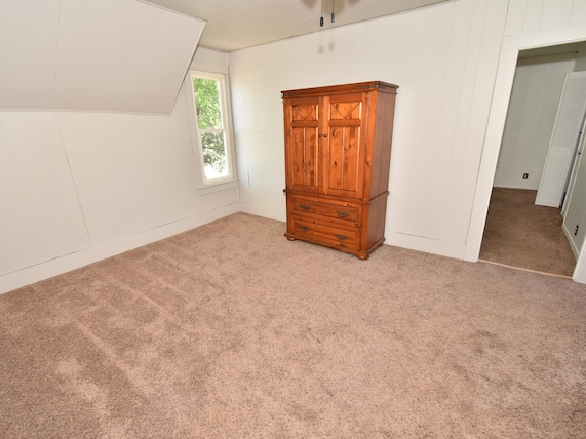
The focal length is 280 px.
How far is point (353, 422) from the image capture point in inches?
53.2

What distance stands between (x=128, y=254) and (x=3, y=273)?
3.26 ft

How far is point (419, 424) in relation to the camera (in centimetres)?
134

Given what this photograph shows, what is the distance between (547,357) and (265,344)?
1709mm

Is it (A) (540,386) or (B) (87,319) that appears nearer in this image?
(A) (540,386)

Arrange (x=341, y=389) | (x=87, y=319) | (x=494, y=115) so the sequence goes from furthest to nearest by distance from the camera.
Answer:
(x=494, y=115) → (x=87, y=319) → (x=341, y=389)

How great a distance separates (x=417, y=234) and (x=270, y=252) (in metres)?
1.64

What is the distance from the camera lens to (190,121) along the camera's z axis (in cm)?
366

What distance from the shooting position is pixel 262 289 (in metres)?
2.44

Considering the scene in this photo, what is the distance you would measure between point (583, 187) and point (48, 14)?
16.7ft

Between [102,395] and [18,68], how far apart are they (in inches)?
94.8

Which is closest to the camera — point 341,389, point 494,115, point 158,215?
point 341,389

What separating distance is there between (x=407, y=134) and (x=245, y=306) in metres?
2.33

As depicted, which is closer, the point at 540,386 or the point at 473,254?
the point at 540,386

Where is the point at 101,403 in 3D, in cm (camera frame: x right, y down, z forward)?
(-100, 96, 145)

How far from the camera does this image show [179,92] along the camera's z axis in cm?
347

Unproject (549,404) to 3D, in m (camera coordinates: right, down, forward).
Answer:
(1.28, 0.93, 1.42)

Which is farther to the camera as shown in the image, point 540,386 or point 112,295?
point 112,295

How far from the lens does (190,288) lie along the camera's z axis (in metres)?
2.46

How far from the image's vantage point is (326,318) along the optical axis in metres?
2.07

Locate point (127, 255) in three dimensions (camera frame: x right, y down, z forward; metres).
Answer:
(-1.85, 0.41, 3.11)

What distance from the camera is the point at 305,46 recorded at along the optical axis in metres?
3.32

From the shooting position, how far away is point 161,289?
8.05ft
